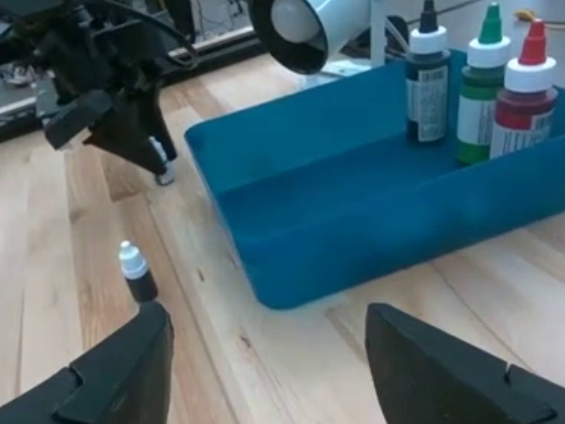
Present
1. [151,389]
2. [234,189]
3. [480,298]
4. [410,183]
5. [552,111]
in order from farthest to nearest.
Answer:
1. [234,189]
2. [410,183]
3. [552,111]
4. [480,298]
5. [151,389]

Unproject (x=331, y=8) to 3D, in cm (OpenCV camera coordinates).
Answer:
(4.6, -19.9, 50.0)

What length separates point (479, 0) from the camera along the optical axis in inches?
148.24

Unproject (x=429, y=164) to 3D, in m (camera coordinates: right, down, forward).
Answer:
(0.124, -0.040, 0.442)

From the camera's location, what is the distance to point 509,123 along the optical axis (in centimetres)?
35.0

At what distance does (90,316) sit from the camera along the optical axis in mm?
344

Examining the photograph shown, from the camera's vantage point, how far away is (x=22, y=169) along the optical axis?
0.582m

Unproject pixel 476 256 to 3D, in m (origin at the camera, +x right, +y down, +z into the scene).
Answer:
(0.127, 0.030, 0.342)

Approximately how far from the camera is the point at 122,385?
0.218ft

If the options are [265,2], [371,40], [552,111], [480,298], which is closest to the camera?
[480,298]

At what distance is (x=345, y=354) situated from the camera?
28.8 centimetres

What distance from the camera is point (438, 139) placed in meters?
0.467

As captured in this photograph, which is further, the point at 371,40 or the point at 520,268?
the point at 371,40

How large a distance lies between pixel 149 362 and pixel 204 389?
0.711 ft

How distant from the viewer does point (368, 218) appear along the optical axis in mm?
296

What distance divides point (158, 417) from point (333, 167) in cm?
39.0

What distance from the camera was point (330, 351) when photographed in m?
0.291

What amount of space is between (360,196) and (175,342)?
19.6 cm

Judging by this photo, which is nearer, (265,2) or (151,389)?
(151,389)

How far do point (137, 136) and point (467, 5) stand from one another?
384.8 cm

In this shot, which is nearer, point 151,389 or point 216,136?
point 151,389

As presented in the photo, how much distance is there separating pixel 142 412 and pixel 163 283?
0.296 m

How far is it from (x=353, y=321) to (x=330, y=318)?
1.4 centimetres
